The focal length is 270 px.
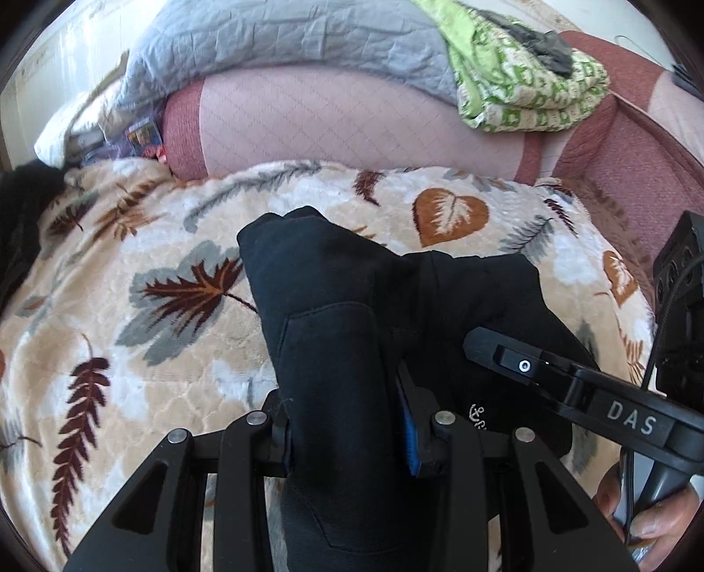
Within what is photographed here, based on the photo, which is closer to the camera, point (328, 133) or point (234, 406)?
point (234, 406)

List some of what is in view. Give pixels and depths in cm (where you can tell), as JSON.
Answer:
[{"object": "green-patterned cloth", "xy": [528, 83]}, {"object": "leaf-patterned blanket", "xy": [131, 273], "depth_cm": 23.0}, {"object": "black pants", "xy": [334, 317], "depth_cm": 9.4}, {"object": "grey quilt", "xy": [281, 39]}, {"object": "pink quilted cushion", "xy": [334, 128], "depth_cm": 37.8}]

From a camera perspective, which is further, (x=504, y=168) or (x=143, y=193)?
(x=504, y=168)

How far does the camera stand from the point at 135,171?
32.3 centimetres

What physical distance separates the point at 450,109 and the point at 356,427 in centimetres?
49.7

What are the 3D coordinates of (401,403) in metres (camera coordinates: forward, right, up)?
(0.087, 0.018, -0.037)

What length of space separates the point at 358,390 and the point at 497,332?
0.295 feet

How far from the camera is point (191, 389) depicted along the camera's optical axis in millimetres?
169

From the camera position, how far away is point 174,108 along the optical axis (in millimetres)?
312

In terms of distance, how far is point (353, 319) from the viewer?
9.4 cm

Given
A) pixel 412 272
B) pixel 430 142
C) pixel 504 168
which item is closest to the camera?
pixel 412 272

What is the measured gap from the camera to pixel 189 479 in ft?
0.173

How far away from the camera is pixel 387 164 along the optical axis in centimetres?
43.4

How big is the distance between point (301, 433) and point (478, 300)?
0.112 meters

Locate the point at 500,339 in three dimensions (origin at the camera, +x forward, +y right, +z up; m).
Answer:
(0.116, 0.073, -0.022)

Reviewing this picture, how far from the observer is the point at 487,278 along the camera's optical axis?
0.465ft

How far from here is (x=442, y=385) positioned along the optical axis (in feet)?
0.412

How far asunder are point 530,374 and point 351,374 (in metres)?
0.082
